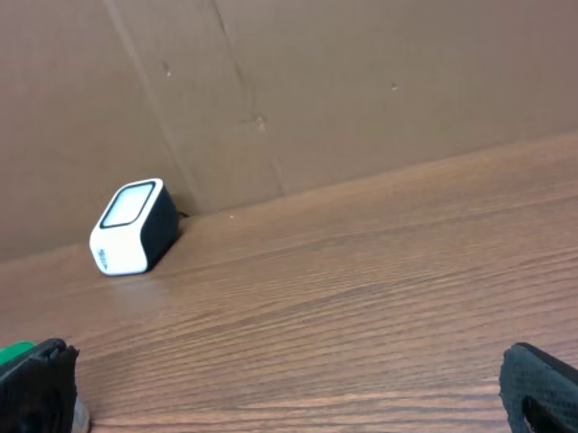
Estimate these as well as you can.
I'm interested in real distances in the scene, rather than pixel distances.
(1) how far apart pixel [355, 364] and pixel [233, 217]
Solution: approximately 37.3 centimeters
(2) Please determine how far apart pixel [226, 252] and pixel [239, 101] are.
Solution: approximately 21.7 centimeters
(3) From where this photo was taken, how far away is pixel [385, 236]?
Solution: approximately 47.3 centimeters
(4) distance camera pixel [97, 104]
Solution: approximately 64.7 centimeters
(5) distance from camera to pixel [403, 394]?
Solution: approximately 29.4 centimeters
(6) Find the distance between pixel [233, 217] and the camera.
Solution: approximately 65.8 centimeters
